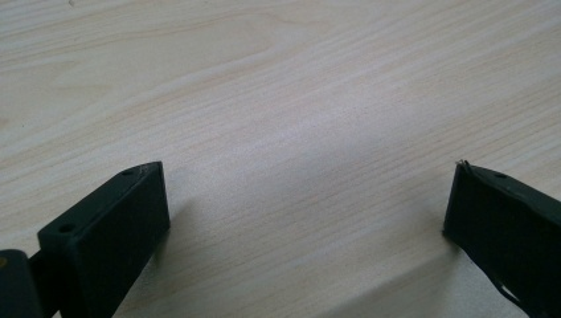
### Depth-wise, the spot at pixel (451, 232) or the spot at pixel (410, 64): which comes first?
spot at pixel (451, 232)

### Does the spot at pixel (495, 129) lie beyond 21 cm of the camera? Write 1 for yes and 0 for no.
0

### How much further from the camera does the spot at pixel (57, 56) appear to be than the spot at pixel (110, 213)? [centimeters] Just the number.
7.3

### depth of the spot at pixel (176, 212)
[centimeters] Just the number.
10.6

### Estimate how far from the lens the spot at pixel (68, 77) is. [centimeters] Just the number.
13.1

### Measure the spot at pixel (57, 56) to the spot at pixel (68, 77), straight line. [centimeters] Just the number.
1.6

